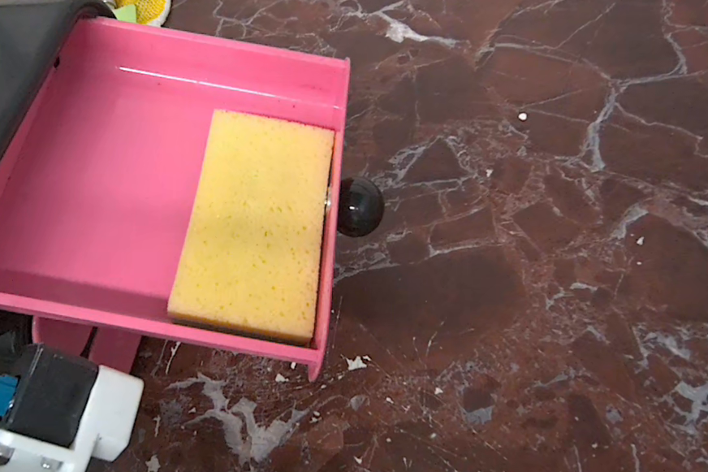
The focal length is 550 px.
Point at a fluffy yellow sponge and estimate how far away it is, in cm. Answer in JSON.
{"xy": [245, 285], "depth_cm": 26.7}
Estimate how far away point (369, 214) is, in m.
0.29
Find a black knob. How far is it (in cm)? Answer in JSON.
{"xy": [359, 217], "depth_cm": 28.7}
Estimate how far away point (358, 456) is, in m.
0.32
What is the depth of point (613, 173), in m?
0.38
